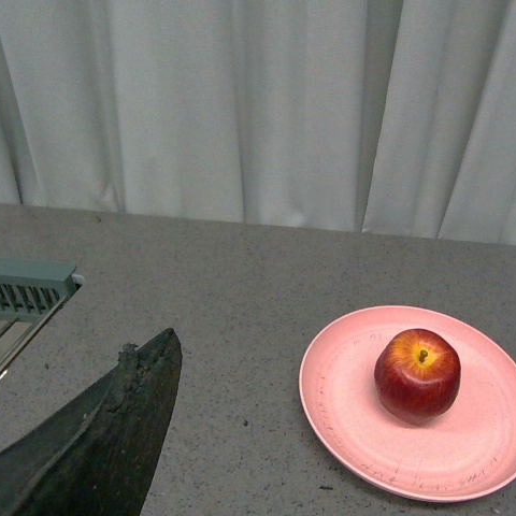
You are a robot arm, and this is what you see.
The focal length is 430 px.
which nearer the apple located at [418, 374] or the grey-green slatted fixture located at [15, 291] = apple
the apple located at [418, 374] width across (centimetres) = 7.4
